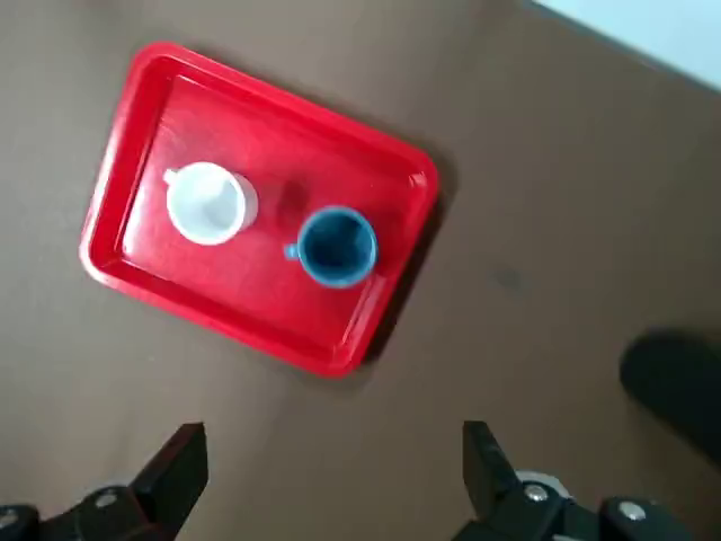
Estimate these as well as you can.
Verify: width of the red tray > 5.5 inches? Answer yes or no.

Yes

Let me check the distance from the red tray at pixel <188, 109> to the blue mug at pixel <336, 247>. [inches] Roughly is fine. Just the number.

9

